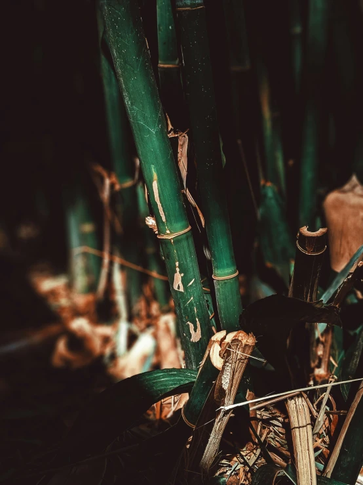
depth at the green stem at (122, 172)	123.2 cm
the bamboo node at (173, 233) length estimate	4.1 cm
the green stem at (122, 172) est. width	3.7 cm
